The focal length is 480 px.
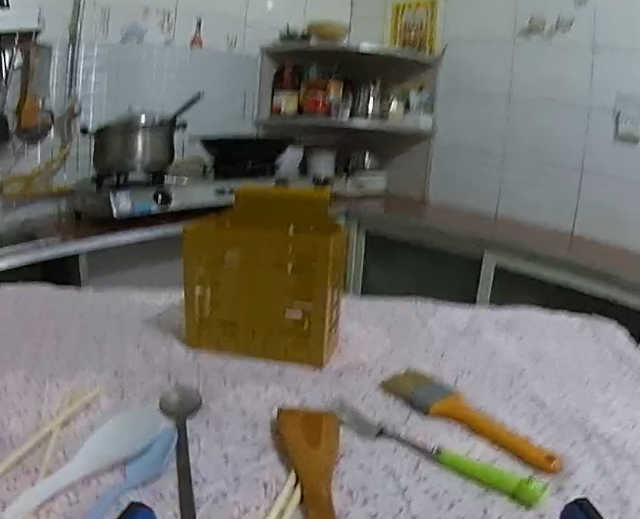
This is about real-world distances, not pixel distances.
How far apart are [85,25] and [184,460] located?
1.608m

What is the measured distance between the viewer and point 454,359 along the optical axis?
48.3 cm

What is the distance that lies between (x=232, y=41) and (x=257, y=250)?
5.486 feet

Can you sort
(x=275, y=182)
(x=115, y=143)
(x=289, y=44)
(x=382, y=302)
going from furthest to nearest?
(x=289, y=44) → (x=275, y=182) → (x=115, y=143) → (x=382, y=302)

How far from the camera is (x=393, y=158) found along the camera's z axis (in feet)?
7.107

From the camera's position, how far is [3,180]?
4.126 feet

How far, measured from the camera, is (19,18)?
1.162 meters

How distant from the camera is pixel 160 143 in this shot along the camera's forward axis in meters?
1.290

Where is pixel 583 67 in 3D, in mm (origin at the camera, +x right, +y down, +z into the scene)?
(944, -773, 1516)

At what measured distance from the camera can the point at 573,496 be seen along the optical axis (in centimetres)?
26.7

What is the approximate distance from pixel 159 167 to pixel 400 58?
1136mm

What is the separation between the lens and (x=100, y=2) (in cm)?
138.8

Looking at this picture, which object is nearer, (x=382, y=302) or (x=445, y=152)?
(x=382, y=302)

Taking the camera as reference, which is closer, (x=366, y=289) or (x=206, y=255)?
(x=206, y=255)

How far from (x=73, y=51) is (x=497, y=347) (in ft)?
5.106

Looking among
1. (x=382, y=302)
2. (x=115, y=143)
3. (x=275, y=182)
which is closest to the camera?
(x=382, y=302)

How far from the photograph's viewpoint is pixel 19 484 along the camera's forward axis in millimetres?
258

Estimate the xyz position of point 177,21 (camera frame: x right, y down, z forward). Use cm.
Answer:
(-54.3, -93.0, 162.7)

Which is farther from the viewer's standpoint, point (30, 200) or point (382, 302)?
point (30, 200)

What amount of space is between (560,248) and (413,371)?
1.015 metres

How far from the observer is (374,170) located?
2.116 metres

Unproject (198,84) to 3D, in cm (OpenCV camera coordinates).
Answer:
(-47.4, -70.1, 176.4)

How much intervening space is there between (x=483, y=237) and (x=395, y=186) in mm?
929
